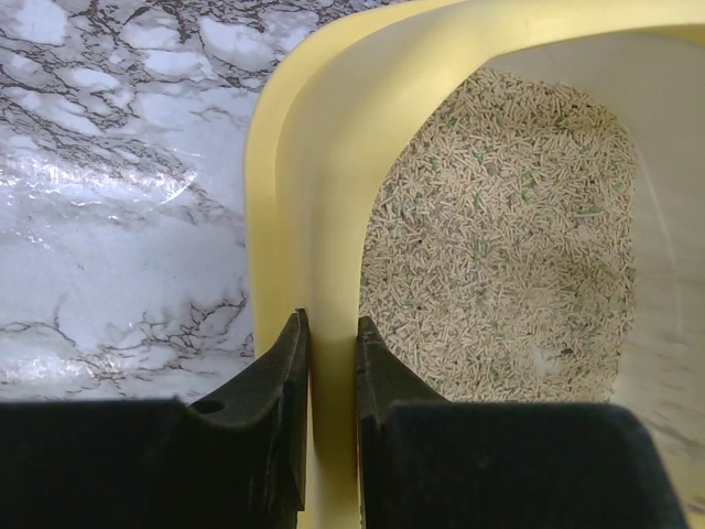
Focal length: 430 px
Query: What distance is the spot at [174, 385] from the camera at? Answer in a sentence.
Result: From the lens, the spot at [174, 385] is about 24.2 centimeters away.
Query: Estimate the distance from the camera to the spot at [226, 239]. Tell me briefly.
Result: The spot at [226, 239] sits 24.3 centimeters from the camera.
Query: Say the depth of the spot at [338, 138]. Answer in a sentence.
Result: The camera sees the spot at [338, 138] at a depth of 11.8 centimeters.
Query: So is the spot at [475, 196] further from the camera than 12 centimeters, would you say? (yes/no)
Result: Yes.
Query: What's the distance to the spot at [18, 123] from the camera position? Answer in a sentence.
Result: The spot at [18, 123] has a depth from the camera of 20.4 centimeters.
Query: What's farther from the viewpoint: the spot at [210, 139] or the spot at [650, 225]? Answer in a sentence.
Result: Given the spot at [210, 139] and the spot at [650, 225], the farther one from the lens is the spot at [650, 225].
